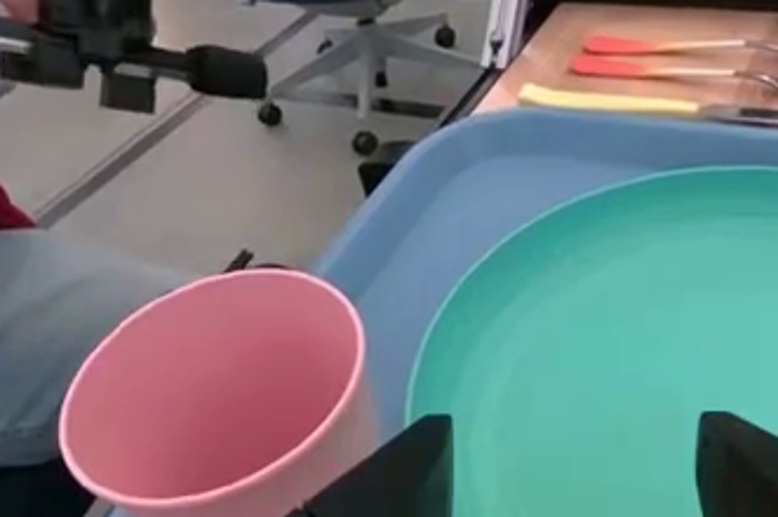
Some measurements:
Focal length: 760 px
(1) Judged from the camera's view, is the sentence 'the cup seen at column 215, row 426 is not on the gripper's right' false or true?
A: false
B: true
Solution: B
(2) Between saying the cup seen at column 215, row 426 is on the photo's right and saying it is on the photo's left, which is the mistake, the first or the second?
A: the first
B: the second
Solution: A
